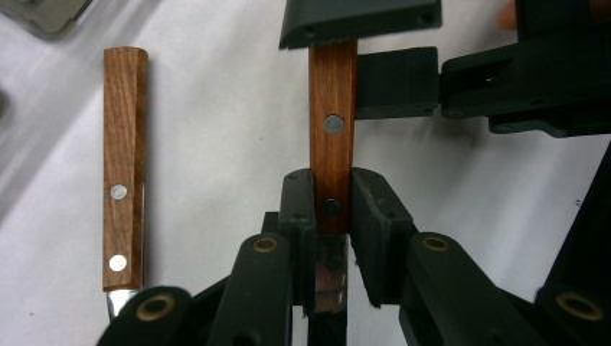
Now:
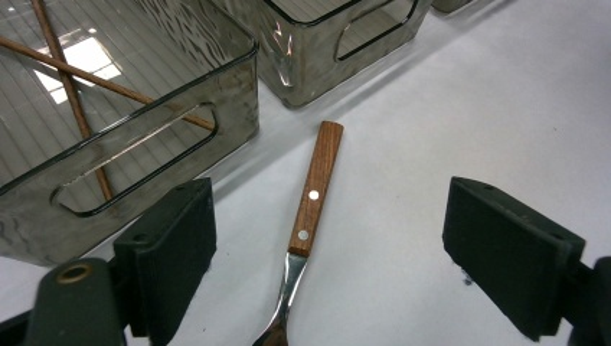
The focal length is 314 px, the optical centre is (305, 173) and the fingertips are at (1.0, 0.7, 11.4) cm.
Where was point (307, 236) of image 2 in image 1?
[124, 262]
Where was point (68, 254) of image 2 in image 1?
out of view
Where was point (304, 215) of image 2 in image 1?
[112, 230]
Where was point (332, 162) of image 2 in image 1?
[137, 120]
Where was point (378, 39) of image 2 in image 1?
out of view
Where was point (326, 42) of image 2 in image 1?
out of view
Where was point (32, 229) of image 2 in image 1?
out of view
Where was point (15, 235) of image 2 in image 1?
out of view
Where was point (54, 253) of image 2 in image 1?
out of view
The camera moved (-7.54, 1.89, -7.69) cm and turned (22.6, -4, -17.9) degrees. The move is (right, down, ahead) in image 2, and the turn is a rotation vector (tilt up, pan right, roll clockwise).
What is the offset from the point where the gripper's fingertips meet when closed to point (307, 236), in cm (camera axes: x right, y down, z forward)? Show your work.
In image 1: (124, 262)
Lens distortion: small
Corrected for the turn = (124, 262) rotated by (-22.6, 4, 17.9) degrees = (83, 339)
Parallax in x = 83 - 307 = -224 px
Pixels from centre = 83 - 305 = -222 px
Depth = (focal length * move right - pixels from centre * move ahead) / parallax = (314 * (-7.54) - (-222) * (-7.69)) / (-224) = (-2367.56 - 1707.18) / (-224) = -4074.74 / (-224) = 18.2 cm
Right of the camera = (x - centre x) * depth / focal length = (307 - 305) * 18.2 / 314 = 0.1 cm
Down from the camera = (y - centre y) * depth / focal length = (236 - 173) * 18.2 / 314 = 3.7 cm
Offset = (right, down, depth) - fingertips = (0.1, 3.7, 18.2) - (1.0, 0.7, 11.4) = (-0.9, 3.0, 6.8) cm
Between the fingers? no
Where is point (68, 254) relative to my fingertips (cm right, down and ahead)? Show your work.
In image 1: out of view, so can't triangulate
Estimated depth: about 16.7 cm
Right of the camera: about -12.8 cm
Down from the camera: about 4.4 cm
Offset = (right, down, depth) - fingertips = (-12.8, 4.4, 16.7) - (1.0, 0.7, 11.4) = (-13.8, 3.7, 5.3) cm
Between the fingers? no
